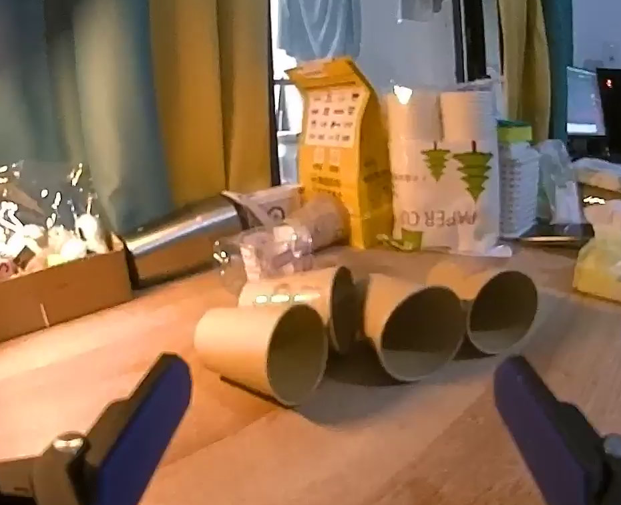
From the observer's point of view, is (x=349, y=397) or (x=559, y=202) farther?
(x=559, y=202)

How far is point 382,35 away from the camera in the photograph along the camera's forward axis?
5.640 feet

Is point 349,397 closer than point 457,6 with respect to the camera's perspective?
Yes

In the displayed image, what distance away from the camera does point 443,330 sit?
297 millimetres

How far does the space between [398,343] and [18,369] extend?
13.83 inches

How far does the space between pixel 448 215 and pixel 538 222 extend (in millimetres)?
186

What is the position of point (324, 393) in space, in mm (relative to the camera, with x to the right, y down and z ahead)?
(9, 100, 278)

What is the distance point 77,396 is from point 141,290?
20.4 centimetres

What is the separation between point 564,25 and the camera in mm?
980

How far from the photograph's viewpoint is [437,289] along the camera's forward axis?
0.903 ft

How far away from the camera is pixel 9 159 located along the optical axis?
394 mm

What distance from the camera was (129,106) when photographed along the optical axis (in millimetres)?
433

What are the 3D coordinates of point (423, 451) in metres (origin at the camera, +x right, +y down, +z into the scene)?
(0.065, 0.118, 0.215)

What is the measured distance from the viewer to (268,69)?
1.843 feet

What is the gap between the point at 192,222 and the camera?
19.56 inches

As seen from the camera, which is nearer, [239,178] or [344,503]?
[344,503]

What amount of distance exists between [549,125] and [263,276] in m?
1.116

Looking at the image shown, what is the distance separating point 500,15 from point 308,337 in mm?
1203

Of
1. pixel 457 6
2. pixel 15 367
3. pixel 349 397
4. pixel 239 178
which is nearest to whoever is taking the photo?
pixel 349 397

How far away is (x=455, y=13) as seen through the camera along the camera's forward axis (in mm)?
1109

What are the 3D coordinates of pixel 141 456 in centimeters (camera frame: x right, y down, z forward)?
(-4.0, 4.7, 8.1)

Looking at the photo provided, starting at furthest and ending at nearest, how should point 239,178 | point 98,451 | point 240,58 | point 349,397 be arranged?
1. point 239,178
2. point 240,58
3. point 349,397
4. point 98,451

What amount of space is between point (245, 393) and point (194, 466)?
0.253ft
